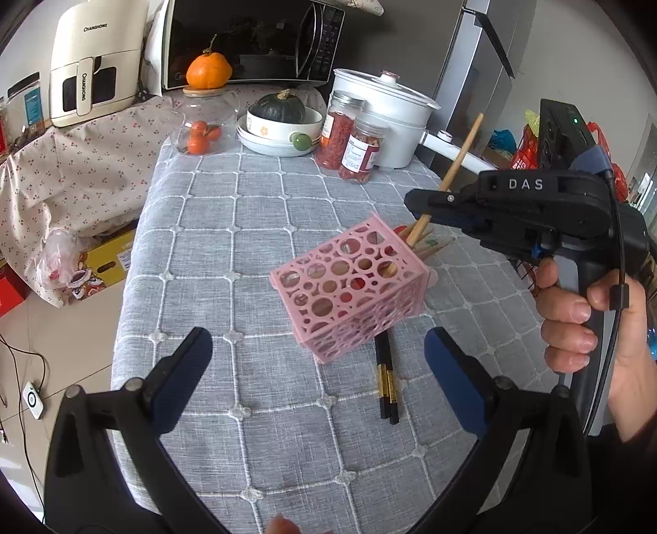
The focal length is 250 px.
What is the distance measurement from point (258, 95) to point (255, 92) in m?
0.014

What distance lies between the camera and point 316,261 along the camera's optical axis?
16.6 cm

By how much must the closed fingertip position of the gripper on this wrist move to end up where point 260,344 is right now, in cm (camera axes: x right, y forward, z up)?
(-5.0, 7.8, -4.0)

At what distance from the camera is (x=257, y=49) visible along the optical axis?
1.339 ft

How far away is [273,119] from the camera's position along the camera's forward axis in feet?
1.308

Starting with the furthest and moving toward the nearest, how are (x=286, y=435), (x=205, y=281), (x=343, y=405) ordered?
(x=205, y=281)
(x=343, y=405)
(x=286, y=435)

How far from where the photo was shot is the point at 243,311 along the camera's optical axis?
0.747 feet

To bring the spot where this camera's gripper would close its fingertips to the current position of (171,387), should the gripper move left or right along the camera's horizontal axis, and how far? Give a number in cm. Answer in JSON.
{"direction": "left", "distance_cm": 5.0}

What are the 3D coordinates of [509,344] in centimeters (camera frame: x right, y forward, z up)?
(25.7, 25.1, -11.4)

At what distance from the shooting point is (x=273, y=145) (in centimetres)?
40.5

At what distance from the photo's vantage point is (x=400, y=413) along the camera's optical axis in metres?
0.184

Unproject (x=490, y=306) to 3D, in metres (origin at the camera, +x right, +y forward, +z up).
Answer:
(0.245, 0.293, -0.068)

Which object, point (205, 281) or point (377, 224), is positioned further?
point (205, 281)

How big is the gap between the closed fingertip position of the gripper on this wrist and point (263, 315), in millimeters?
113

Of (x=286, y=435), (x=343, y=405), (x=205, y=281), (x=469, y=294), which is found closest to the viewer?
(x=286, y=435)

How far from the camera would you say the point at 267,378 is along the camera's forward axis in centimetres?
18.9

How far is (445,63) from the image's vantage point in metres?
0.467

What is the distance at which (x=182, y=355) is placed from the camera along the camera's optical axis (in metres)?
0.080

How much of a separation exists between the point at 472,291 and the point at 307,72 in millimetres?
625

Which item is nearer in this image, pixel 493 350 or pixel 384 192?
pixel 493 350

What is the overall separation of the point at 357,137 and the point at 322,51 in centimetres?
36.6

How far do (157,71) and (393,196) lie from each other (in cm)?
55.0

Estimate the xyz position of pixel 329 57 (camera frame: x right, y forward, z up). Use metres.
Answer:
(0.034, 0.526, 0.545)

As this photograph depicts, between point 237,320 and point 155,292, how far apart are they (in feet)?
0.301

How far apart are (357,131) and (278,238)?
0.225 meters

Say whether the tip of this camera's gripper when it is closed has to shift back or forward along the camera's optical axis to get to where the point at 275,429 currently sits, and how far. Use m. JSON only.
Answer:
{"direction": "forward", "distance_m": 0.029}

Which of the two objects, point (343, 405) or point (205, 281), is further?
point (205, 281)
